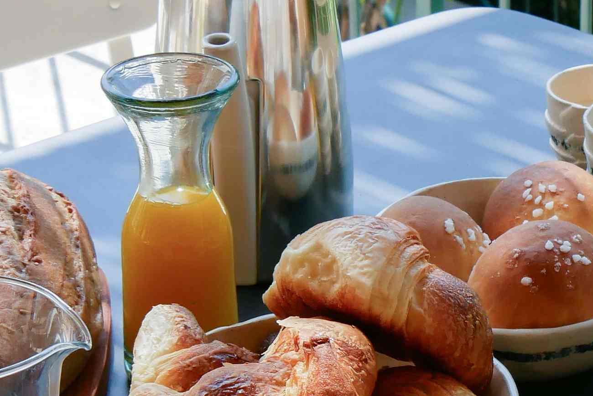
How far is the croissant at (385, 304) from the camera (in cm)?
164.2
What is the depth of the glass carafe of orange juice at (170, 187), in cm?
172.0
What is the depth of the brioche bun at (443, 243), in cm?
178.2
